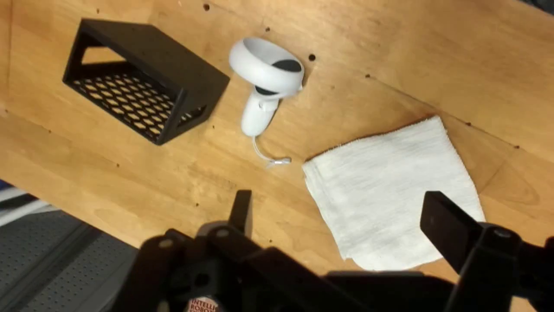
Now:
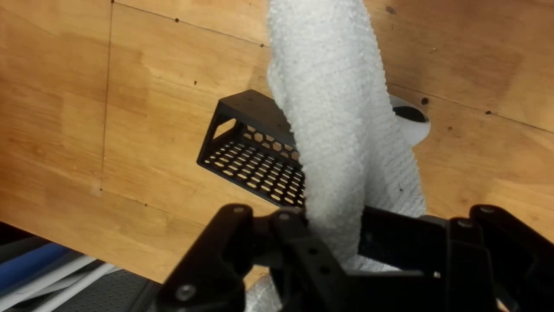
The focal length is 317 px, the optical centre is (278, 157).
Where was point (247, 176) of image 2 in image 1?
[119, 103]
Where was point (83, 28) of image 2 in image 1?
out of view
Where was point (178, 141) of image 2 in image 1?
hidden
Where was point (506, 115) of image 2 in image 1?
[383, 80]
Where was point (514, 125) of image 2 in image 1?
[390, 91]
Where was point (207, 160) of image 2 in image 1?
[77, 81]
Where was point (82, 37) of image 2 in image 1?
out of view
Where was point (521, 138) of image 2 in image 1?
[395, 105]
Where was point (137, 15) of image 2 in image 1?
out of view
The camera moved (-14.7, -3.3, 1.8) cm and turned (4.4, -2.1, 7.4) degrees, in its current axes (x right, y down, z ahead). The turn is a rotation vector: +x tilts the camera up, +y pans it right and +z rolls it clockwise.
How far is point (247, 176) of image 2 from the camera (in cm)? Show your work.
Match in image 1: (119, 103)
Lens distortion: small
Corrected for the turn = (119, 103) rotated by (-4.4, 2.1, -7.4) degrees = (130, 148)
Shift in x = 130 - 247 = -117 px
Pixels from centre = 130 - 278 = -148 px
Depth = (focal length * move right - pixels from centre * move ahead) / shift = (317 * (-14.7) - (-148) * 1.8) / (-117) = (-4659.9 - (-266.4)) / (-117) = -4393.5 / (-117) = 37.6 cm
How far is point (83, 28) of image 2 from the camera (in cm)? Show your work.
Match in image 1: out of view, so can't triangulate
Depth ≈ 47.9 cm
